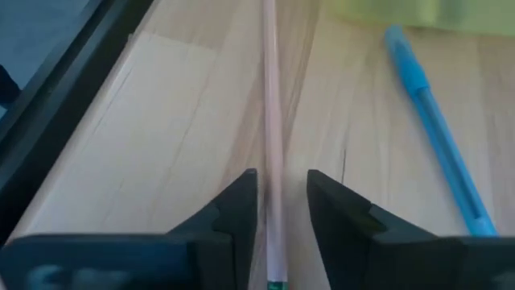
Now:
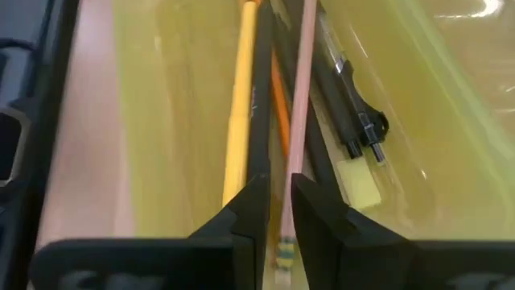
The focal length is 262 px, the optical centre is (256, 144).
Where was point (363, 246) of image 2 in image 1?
on the gripper
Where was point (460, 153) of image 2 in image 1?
out of view
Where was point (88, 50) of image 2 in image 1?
out of view
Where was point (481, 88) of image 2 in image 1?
out of view
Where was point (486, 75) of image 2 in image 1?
out of view
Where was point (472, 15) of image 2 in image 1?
out of view
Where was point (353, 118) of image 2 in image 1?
out of view
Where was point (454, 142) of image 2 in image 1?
out of view
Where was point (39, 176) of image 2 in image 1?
out of view
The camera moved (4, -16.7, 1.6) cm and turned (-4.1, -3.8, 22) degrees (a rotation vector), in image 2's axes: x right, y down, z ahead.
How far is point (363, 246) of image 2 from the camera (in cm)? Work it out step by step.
Match in image 1: it moves with the camera, so can't triangulate
Estimated depth ~ 5.4 cm
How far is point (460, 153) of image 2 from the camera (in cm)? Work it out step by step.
Match in image 1: out of view, so can't triangulate
Estimated depth ~ 12.9 cm
